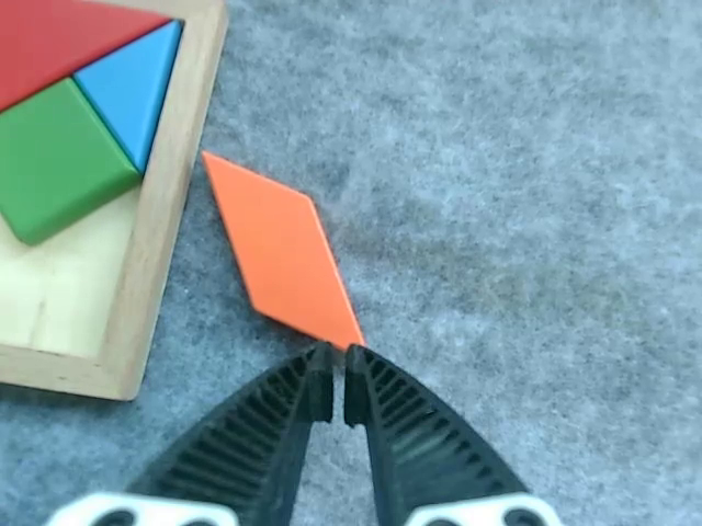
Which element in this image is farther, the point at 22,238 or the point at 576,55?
the point at 576,55

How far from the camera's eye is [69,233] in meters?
0.140

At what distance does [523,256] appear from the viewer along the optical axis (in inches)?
5.98

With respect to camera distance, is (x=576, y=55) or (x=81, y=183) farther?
(x=576, y=55)

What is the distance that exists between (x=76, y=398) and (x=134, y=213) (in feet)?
0.173

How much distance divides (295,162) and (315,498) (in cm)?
9.6

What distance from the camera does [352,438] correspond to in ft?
0.455

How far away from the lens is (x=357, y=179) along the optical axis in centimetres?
15.2

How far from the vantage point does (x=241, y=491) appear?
80 millimetres

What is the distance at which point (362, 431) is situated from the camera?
13.9cm

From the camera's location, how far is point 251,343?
140 millimetres

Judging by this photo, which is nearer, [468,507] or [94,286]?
[468,507]

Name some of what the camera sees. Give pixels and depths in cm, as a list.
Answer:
- orange parallelogram (279, 247): 13.5 cm

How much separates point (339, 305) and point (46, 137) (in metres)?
0.094

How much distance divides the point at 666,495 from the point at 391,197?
118 millimetres

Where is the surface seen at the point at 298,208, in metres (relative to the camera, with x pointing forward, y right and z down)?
(0.137, -0.018, -0.015)

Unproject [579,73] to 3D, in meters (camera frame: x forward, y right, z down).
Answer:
(0.168, 0.073, -0.064)

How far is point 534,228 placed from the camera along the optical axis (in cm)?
15.4
